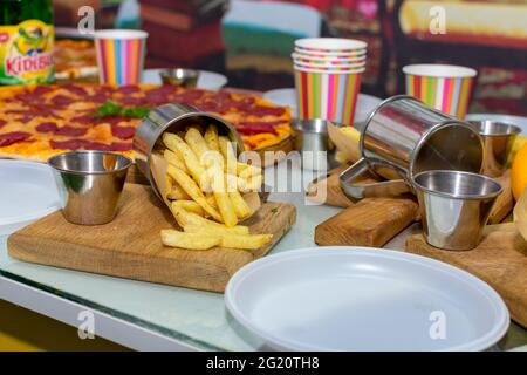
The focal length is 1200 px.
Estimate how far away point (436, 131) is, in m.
1.006
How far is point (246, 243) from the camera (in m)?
0.918
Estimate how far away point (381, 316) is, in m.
0.851
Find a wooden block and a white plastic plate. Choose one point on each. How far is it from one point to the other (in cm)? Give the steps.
Wooden block: pixel (143, 245), depth ~ 92.6 cm
White plastic plate: pixel (363, 302), depth ~ 87.0 cm
Gap in the image plane ~ 17.0 cm
Depth gap = 92.6 - 87.0 = 5.6 cm
Total distance = sqrt(gap in the image plane**2 + depth gap**2) = sqrt(17.0**2 + 5.6**2) = 17.9 cm
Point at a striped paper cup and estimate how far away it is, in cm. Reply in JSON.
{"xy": [442, 87], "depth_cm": 121.3}
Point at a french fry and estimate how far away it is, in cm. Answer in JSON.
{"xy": [203, 222], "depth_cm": 94.8}
